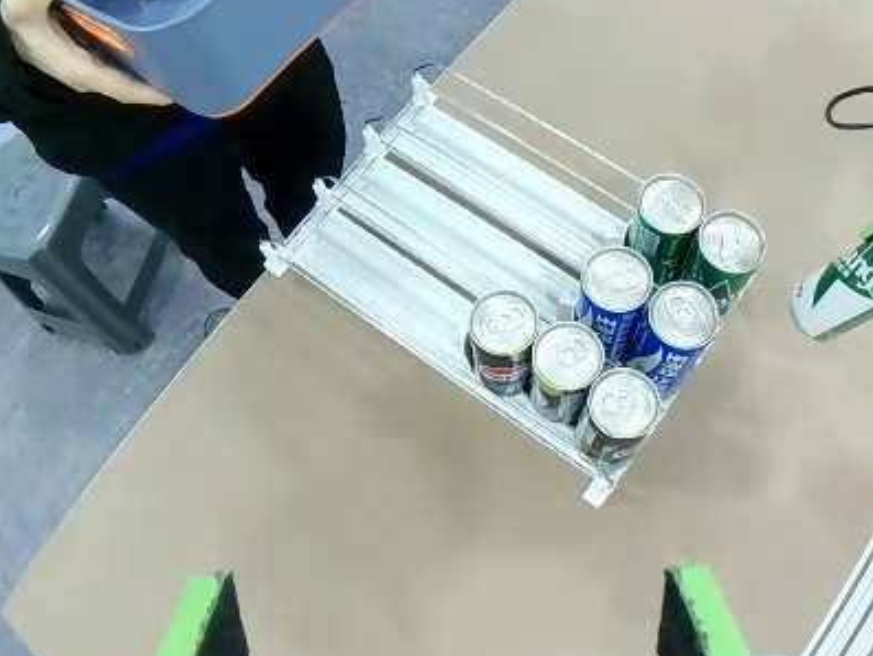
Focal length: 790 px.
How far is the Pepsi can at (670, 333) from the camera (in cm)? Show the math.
Physical size ≈ 4.5 cm
Endpoints: (647, 317), (699, 354)
Size in pixels = √((699 − 647)² + (354 − 317)²) = 64 px
Depth = focal length × physical size / size in pixels = 790 × 4.5 / 64 = 55.5 cm
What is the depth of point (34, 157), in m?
1.391
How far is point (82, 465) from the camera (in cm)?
161.4
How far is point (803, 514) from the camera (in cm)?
62.5
